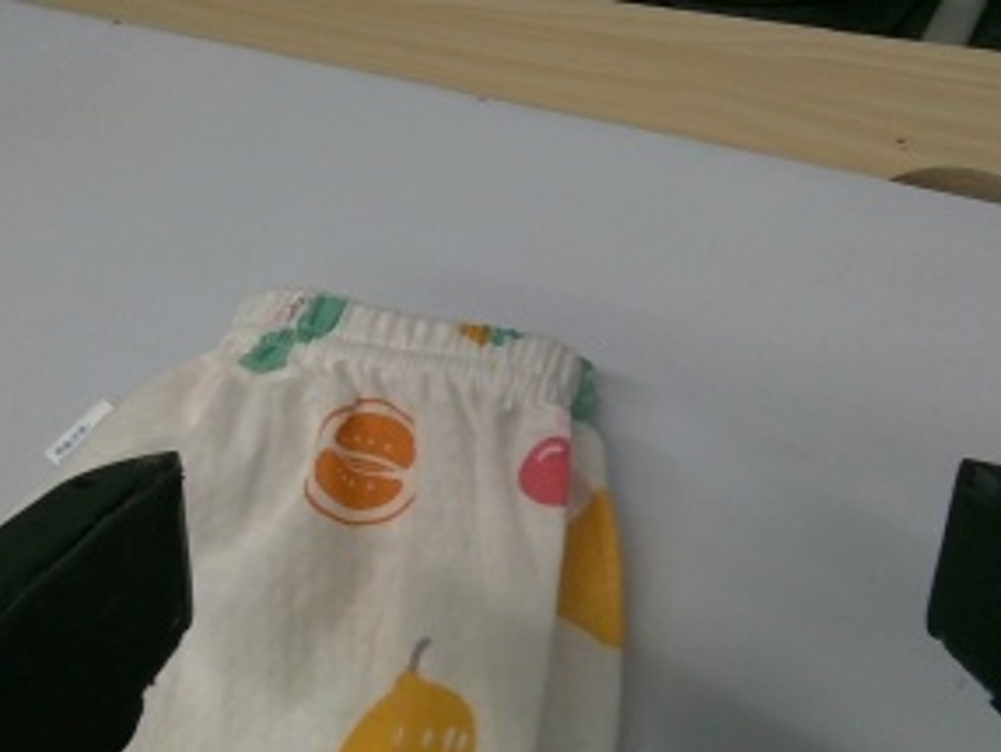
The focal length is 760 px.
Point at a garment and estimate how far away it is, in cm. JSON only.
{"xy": [383, 697], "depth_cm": 14.3}
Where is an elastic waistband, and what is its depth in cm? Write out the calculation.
Position in the image: (306, 323)
Endpoints: (231, 324), (592, 375)
Span in pixels = √((592 - 231)² + (375 - 324)²) = 365 px
Actual span ≈ 8.4 cm
Distance = focal length · actual span / span in pixels = 760 · 8.4 / 365 = 17.5 cm
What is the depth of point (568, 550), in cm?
15.2
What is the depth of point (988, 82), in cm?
24.7
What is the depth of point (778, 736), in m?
0.136
